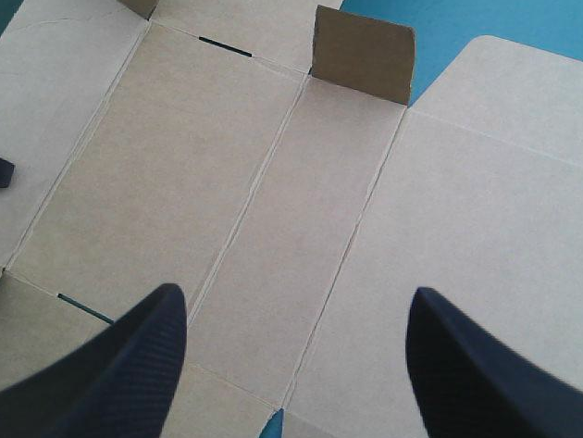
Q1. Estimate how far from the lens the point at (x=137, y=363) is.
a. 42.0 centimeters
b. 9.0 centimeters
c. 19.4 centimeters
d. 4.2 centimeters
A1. b

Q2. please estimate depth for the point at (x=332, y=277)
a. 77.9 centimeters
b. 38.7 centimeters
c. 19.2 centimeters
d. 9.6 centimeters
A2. b

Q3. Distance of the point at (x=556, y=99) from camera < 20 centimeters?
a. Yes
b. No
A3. b

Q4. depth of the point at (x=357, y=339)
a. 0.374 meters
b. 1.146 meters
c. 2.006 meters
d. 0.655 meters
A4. a

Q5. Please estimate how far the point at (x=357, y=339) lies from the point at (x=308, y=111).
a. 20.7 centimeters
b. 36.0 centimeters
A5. a

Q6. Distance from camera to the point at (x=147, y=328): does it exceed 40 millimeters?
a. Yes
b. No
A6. a

